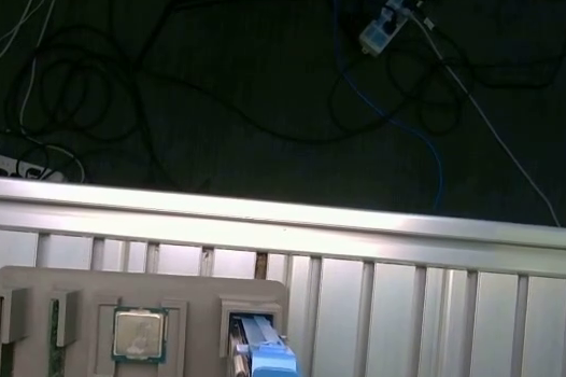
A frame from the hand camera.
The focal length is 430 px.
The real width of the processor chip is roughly 0.036m.
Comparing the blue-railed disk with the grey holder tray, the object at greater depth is the grey holder tray.
